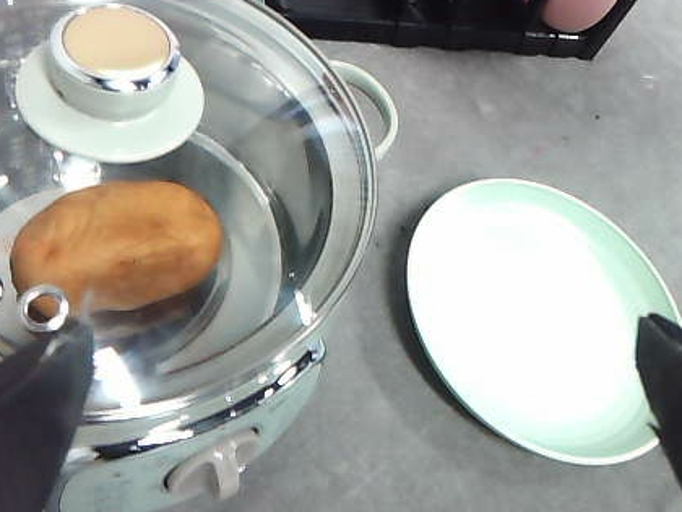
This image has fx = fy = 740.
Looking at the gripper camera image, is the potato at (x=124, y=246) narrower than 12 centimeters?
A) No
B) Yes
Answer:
B
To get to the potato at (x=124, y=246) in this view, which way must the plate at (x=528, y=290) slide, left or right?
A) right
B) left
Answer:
B
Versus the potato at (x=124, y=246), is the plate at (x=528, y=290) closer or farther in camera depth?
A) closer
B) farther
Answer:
B
